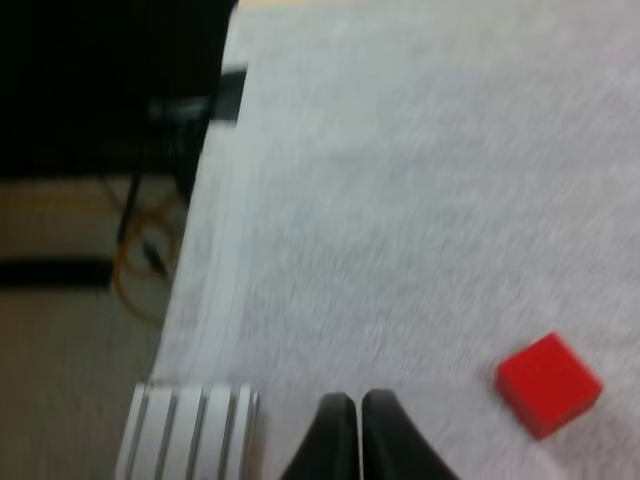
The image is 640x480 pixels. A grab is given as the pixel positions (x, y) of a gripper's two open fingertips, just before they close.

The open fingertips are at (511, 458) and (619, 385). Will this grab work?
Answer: Yes

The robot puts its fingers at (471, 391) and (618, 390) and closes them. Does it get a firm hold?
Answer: Yes

